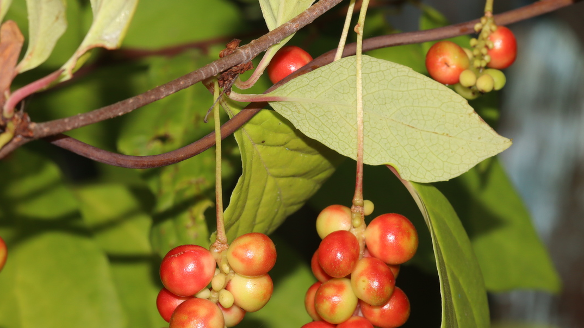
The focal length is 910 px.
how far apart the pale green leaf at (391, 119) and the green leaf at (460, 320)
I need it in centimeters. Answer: Around 3.0 centimeters, point to point.
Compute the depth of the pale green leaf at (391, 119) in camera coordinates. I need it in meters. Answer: Estimated at 0.128 meters.
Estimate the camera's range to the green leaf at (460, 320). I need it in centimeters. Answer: The green leaf at (460, 320) sits about 13.0 centimeters away.
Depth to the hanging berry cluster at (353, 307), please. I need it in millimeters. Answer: I'd estimate 126 millimeters.
